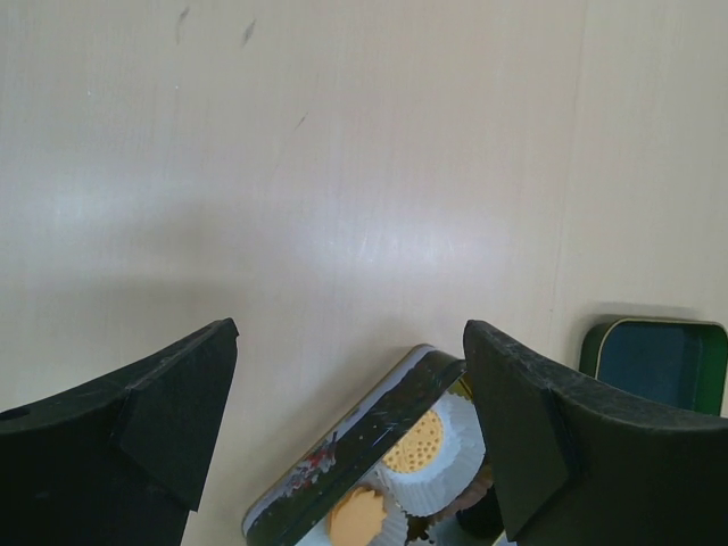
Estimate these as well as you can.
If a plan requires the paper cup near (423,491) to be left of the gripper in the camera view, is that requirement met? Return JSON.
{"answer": "no"}
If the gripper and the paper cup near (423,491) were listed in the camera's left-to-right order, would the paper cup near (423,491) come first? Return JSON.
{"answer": "no"}
